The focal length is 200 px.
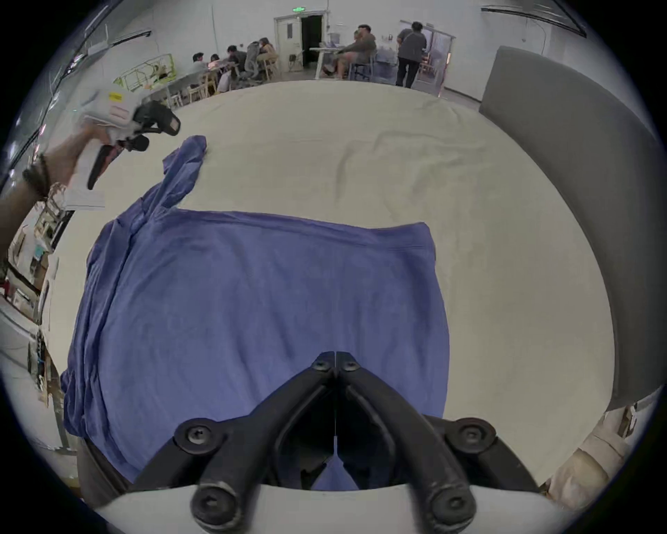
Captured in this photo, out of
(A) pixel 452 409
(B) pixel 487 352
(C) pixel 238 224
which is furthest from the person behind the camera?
(C) pixel 238 224

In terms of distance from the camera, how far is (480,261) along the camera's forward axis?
0.194 m

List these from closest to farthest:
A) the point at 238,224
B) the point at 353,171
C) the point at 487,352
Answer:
the point at 487,352 → the point at 238,224 → the point at 353,171

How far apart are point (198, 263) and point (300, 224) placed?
0.425 ft

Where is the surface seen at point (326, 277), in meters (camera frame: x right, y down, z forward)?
(-0.007, 0.010, 0.187)

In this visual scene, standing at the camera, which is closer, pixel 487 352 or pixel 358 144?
pixel 487 352

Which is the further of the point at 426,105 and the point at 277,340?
the point at 426,105

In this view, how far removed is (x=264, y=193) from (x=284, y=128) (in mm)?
229

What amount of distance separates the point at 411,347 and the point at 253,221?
0.694ft

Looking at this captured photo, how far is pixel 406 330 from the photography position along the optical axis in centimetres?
16.1

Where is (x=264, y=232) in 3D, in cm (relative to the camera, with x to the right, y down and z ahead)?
(-7.7, -3.9, 21.0)

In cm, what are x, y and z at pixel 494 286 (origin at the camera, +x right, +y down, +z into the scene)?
(18.6, 2.2, 17.9)

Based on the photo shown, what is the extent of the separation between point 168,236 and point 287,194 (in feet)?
0.583

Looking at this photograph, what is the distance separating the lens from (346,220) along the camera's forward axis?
217 mm

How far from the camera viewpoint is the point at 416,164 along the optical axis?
28.4cm

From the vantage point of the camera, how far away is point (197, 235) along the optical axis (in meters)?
0.212

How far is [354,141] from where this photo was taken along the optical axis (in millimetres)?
314

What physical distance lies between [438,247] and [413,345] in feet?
0.376

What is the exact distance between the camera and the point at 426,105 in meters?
0.526

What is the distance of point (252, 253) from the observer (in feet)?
0.653

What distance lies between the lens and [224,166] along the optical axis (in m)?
0.282

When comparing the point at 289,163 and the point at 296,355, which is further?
the point at 289,163

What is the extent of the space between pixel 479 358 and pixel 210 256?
0.996 ft
